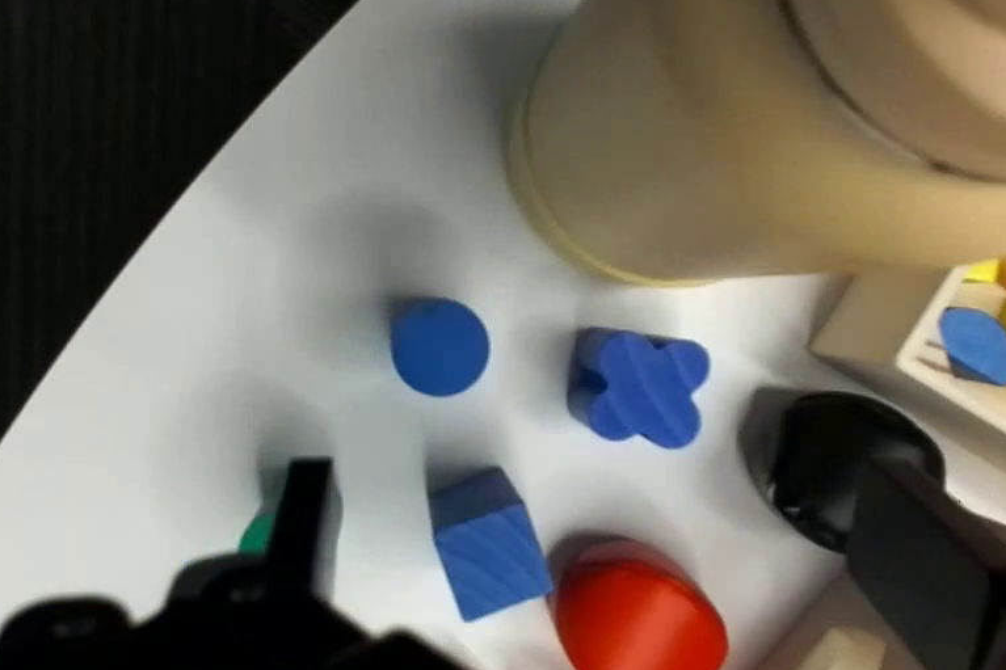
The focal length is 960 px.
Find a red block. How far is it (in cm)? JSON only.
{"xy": [638, 632], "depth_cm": 30.8}
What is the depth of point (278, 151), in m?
0.334
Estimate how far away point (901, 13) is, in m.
0.115
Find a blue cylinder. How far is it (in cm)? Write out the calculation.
Position in the image: (440, 346)
Edges: (390, 346), (489, 346)
Size in the image = 489 − 390 = 99 px
Physical size ≈ 2.9 cm
Distance = focal length × physical size / size in the image = 960 × 2.9 / 99 = 28.1 cm
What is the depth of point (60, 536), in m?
0.346
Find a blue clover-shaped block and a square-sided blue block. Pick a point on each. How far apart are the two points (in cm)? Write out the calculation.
Blue clover-shaped block: pixel (642, 388), depth ≈ 30.6 cm
Square-sided blue block: pixel (492, 544), depth ≈ 29.0 cm
Gap in the image plane ≈ 6.8 cm
Depth gap = 30.6 − 29.0 = 1.6 cm
Distance = √(gap in the image plane² + depth gap²) = √(6.8² + 1.6²) = 7.0 cm
